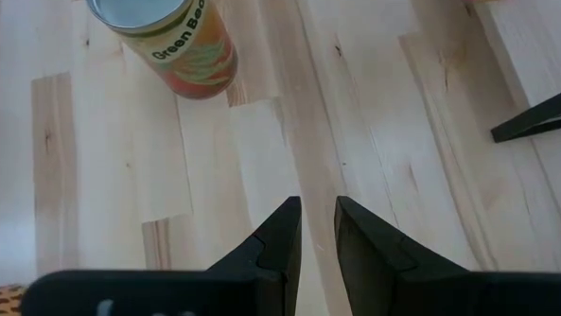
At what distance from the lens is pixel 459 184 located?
22.8cm

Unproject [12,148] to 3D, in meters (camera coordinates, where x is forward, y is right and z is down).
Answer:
(0.273, -0.233, -0.009)

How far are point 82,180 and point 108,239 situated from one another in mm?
56

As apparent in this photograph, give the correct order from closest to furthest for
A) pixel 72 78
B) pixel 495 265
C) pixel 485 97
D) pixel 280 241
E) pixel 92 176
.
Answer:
pixel 280 241 → pixel 495 265 → pixel 485 97 → pixel 92 176 → pixel 72 78

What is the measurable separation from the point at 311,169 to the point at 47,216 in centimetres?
22.0

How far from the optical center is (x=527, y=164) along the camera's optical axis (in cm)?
22.6

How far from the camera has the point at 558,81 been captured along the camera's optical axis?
19.2 centimetres

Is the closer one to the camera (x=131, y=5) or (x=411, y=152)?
(x=131, y=5)

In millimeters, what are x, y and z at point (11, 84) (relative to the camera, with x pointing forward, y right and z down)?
(288, -246, -67)

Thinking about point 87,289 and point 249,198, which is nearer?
point 87,289

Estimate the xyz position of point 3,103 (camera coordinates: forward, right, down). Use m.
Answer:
(0.284, -0.251, -0.049)

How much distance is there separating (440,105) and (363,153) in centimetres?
7.4

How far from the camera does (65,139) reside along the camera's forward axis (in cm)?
27.0

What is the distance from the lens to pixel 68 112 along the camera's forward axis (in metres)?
0.28

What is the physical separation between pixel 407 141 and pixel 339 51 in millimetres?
95

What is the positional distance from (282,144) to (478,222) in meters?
0.16

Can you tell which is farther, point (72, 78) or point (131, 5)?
point (72, 78)

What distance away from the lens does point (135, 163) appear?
259 millimetres

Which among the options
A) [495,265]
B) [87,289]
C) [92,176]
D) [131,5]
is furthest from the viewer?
[92,176]

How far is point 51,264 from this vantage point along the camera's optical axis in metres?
0.25

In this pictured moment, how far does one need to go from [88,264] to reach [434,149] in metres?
0.29

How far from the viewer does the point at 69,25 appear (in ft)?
0.97

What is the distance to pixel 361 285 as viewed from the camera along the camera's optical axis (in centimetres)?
7.5
